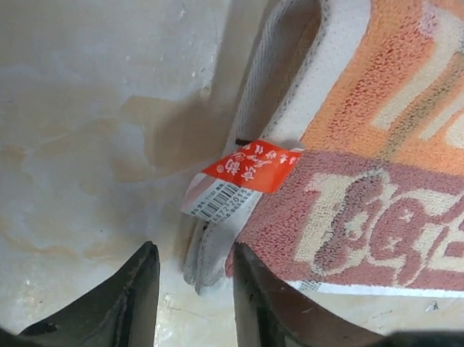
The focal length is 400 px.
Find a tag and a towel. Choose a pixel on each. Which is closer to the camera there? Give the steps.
Tag: pixel (253, 171), depth: about 12.4 cm
Towel: pixel (425, 206), depth: about 18.0 cm
Depths: 12.4 < 18.0
Answer: tag
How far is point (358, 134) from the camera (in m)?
0.144
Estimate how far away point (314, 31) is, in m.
0.110
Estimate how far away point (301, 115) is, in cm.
11.9
